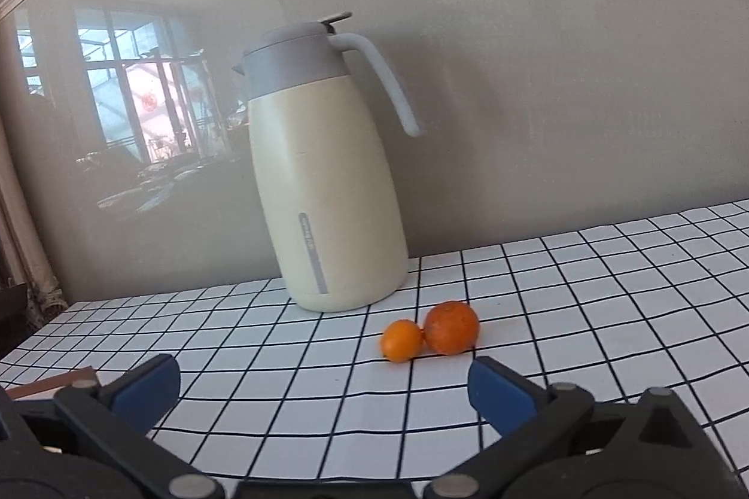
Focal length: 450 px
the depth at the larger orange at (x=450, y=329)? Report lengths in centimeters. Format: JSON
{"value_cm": 30.7}
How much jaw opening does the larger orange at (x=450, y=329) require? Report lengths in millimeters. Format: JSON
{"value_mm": 41}
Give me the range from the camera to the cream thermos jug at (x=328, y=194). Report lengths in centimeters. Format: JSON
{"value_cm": 39.5}
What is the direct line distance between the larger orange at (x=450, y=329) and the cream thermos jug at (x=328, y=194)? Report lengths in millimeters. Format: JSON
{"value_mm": 163}
